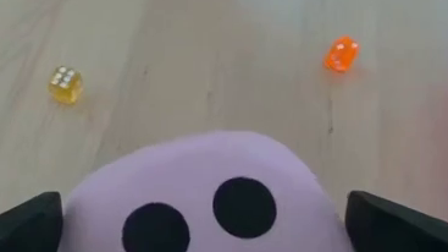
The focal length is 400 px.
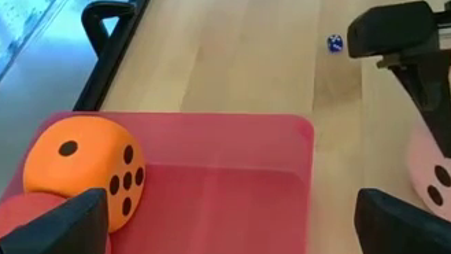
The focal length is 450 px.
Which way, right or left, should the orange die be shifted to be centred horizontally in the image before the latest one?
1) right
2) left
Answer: 2
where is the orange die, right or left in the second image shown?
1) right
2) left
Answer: 2
